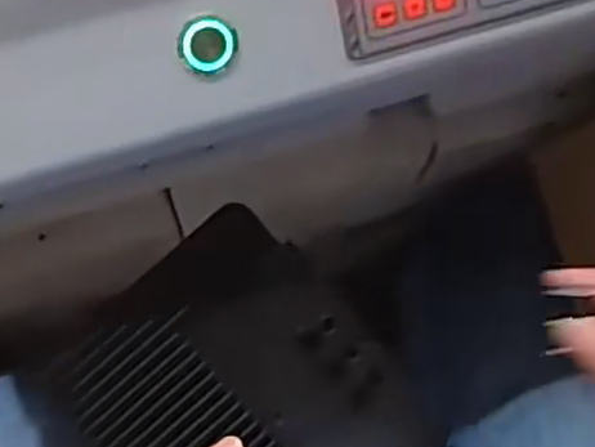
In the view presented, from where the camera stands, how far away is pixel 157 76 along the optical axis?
31.6 centimetres

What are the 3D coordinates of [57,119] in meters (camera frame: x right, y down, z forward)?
(-0.085, -0.037, 0.312)

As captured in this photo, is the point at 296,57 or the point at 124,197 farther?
the point at 124,197

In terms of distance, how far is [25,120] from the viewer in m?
0.309

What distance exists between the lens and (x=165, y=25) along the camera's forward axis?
0.311 metres

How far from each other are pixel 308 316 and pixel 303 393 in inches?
1.48

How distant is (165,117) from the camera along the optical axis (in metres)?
0.320

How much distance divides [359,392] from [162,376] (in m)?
0.095

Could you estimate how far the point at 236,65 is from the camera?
12.64 inches

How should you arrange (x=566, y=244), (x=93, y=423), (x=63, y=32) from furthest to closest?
(x=566, y=244) > (x=93, y=423) > (x=63, y=32)

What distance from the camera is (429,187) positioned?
0.722 metres

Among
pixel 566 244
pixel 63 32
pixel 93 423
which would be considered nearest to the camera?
pixel 63 32

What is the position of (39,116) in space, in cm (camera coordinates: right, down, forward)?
(-9.1, -3.7, 31.0)

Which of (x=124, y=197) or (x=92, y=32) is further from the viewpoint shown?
(x=124, y=197)

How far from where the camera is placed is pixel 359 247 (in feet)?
2.472

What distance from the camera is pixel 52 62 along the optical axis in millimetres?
307

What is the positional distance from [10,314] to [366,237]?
0.982ft

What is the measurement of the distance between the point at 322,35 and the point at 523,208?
38.4cm

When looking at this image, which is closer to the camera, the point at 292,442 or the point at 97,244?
the point at 292,442

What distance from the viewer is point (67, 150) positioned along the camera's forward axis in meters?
0.316

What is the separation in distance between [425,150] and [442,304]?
12.3 cm

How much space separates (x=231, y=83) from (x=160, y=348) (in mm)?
148

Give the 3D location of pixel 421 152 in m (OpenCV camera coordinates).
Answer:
(0.093, -0.053, 0.677)
